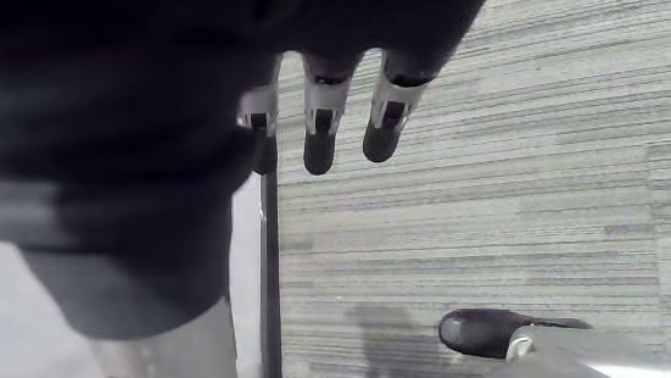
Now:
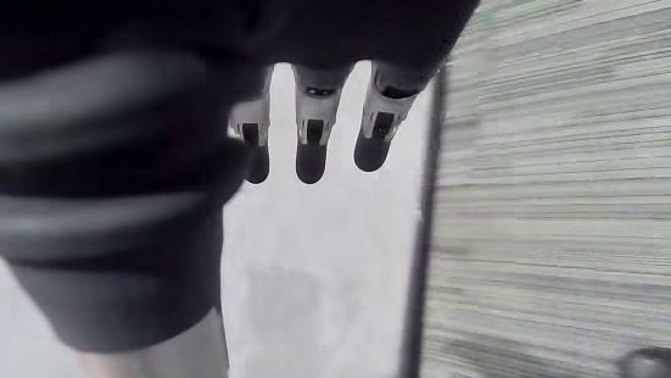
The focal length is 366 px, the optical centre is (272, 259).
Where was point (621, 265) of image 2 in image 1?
[430, 244]
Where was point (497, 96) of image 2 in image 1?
hidden
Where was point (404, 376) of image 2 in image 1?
[267, 376]
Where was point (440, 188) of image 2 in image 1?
[280, 186]
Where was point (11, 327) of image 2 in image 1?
out of view
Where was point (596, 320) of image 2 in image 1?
[416, 294]
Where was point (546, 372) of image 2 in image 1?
[385, 347]
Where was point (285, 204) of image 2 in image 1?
hidden
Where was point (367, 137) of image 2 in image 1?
on the gripper
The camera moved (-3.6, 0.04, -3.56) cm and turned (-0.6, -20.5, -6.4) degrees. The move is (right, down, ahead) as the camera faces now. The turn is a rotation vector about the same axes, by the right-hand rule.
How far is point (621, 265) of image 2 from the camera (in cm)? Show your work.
Same point in image 1: (430, 244)
Lens distortion: small
Corrected for the turn = (430, 244) rotated by (0.6, 20.5, 6.4) degrees = (625, 267)
Shift in x = 625 − 621 = 4 px, too small to triangulate
Depth ≈ 47.7 cm
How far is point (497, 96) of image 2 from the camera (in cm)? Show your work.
Same point in image 1: hidden, so can't triangulate
Depth ≈ 62.1 cm
